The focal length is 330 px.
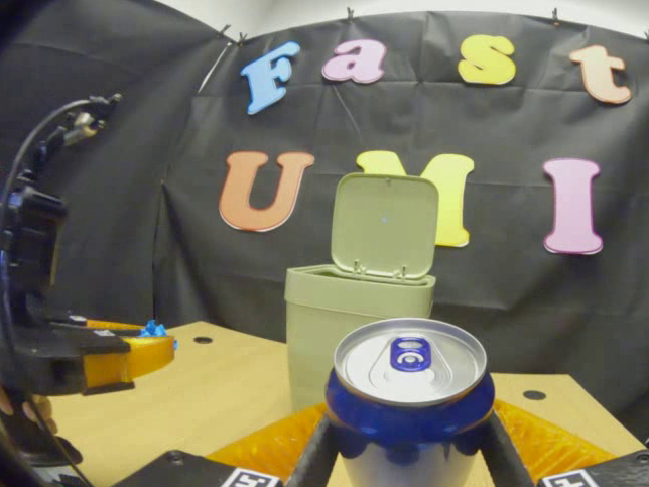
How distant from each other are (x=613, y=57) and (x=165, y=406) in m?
1.60

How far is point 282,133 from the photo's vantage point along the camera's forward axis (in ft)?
3.53

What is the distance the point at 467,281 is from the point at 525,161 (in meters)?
0.43

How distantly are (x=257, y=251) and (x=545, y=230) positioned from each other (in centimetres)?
85.5

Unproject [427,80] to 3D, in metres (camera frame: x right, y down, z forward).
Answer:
(0.301, -0.628, 0.906)

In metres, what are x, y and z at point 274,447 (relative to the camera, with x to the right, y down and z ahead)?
(-0.024, 0.079, 0.091)

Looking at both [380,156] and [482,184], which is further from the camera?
[380,156]

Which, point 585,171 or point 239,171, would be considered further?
point 239,171

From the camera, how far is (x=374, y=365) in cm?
10.4

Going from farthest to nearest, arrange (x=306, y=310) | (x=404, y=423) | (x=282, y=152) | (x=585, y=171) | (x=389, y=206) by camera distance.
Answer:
(x=282, y=152) → (x=585, y=171) → (x=389, y=206) → (x=306, y=310) → (x=404, y=423)

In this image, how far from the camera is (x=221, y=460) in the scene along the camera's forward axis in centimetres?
7.8

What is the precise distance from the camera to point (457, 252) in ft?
2.70

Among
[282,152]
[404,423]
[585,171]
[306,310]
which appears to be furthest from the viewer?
[282,152]

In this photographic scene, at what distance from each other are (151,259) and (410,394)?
1.24 meters

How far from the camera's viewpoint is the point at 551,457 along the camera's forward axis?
58 mm

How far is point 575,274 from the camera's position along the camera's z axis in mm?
640

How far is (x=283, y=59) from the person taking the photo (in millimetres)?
1114

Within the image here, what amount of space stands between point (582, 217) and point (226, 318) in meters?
1.15

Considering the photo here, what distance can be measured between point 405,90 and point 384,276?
759 millimetres

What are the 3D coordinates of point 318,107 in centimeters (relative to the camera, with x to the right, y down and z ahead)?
(-4.8, -54.3, 105.2)

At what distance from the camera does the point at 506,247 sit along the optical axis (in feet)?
2.47

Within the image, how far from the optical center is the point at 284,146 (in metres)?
1.06

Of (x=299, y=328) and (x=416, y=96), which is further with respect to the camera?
(x=416, y=96)
